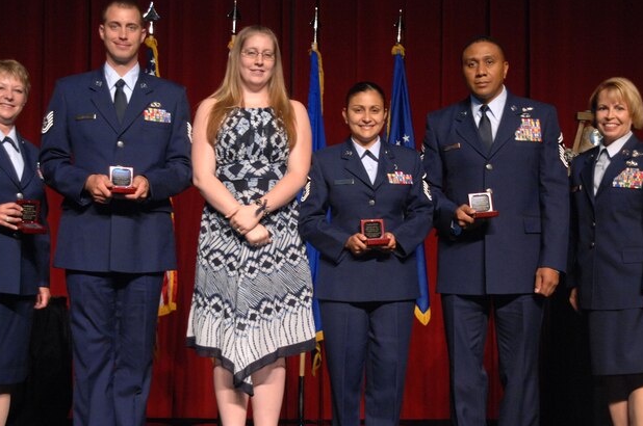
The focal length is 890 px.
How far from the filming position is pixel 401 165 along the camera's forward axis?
3.62 metres

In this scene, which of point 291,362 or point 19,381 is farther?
point 291,362

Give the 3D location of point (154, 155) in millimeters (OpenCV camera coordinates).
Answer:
(-636, -220, 3385)

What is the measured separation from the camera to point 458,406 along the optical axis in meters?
3.58

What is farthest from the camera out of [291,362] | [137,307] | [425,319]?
[291,362]

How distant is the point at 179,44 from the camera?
6104mm

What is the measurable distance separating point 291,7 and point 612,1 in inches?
88.9

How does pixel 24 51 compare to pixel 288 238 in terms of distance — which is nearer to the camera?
pixel 288 238

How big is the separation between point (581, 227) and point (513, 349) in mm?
620

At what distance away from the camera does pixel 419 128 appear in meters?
6.22

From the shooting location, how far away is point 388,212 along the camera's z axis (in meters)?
3.57

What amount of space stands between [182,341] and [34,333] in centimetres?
120

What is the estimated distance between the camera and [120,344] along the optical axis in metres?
3.35

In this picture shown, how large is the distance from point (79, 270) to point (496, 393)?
3.73 m

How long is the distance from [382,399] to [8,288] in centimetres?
149

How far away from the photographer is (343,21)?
6.19m

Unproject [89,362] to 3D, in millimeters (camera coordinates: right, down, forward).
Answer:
(-858, 553, 3274)

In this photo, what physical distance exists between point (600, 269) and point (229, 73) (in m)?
1.71

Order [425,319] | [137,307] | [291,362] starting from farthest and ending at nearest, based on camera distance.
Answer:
[291,362], [425,319], [137,307]

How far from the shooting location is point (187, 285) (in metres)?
5.90

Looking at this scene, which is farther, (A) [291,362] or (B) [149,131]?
(A) [291,362]

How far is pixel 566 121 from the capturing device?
6.28 m

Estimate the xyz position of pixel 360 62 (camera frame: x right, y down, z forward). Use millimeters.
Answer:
(269, -1038, 6175)
